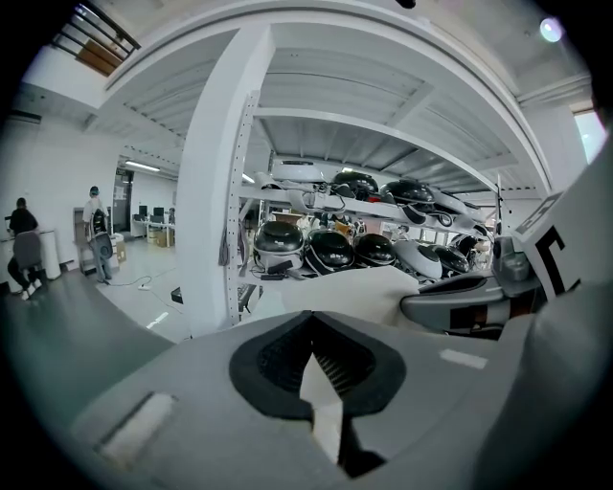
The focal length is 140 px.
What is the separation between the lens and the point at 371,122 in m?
0.544

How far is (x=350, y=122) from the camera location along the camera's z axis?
1.799 ft

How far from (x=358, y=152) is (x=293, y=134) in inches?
18.21

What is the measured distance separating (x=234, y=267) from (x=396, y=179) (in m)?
1.430

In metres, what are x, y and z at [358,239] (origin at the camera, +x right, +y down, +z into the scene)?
(0.346, -0.018, 0.964)

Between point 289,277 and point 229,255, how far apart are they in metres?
0.315

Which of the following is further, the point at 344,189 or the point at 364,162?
the point at 364,162

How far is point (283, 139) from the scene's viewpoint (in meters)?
0.827

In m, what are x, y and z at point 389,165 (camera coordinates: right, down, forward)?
(0.635, -0.609, 0.970)

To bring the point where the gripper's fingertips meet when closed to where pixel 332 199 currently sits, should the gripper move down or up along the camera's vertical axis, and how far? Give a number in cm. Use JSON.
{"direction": "up", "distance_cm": 24.0}

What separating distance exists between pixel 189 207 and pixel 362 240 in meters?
0.977

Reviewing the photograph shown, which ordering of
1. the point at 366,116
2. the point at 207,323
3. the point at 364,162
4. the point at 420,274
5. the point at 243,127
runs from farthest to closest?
1. the point at 366,116
2. the point at 364,162
3. the point at 420,274
4. the point at 207,323
5. the point at 243,127

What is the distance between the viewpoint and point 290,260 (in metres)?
0.658

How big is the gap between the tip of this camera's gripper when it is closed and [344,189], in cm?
61.0

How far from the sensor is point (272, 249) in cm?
69.7

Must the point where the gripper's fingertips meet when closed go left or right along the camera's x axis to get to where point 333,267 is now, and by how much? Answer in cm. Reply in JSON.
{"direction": "right", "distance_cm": 12.5}

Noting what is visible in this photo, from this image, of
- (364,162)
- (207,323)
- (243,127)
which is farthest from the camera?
(364,162)

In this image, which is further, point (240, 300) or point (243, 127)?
point (240, 300)

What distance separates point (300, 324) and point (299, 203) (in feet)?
1.693

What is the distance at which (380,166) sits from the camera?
104.2cm

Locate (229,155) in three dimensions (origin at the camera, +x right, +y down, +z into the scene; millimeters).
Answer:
(-360, -397, 552)

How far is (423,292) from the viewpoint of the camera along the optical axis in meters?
0.132

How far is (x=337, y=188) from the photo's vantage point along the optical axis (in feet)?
2.079

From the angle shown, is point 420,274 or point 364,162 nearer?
point 420,274

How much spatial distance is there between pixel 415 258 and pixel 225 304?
1.153 meters

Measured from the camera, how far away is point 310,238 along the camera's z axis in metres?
0.914

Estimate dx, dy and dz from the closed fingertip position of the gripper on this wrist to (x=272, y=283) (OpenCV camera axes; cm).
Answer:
(-18.2, 14.8, 56.6)
